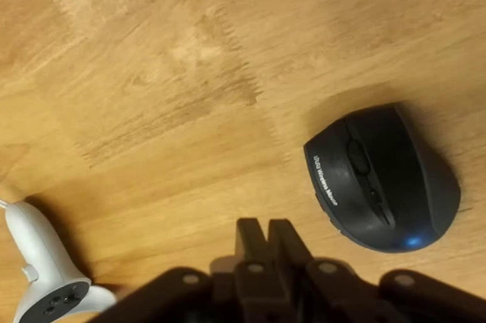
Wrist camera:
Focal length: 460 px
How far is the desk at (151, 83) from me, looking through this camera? 28.2 centimeters
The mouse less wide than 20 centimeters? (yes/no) yes
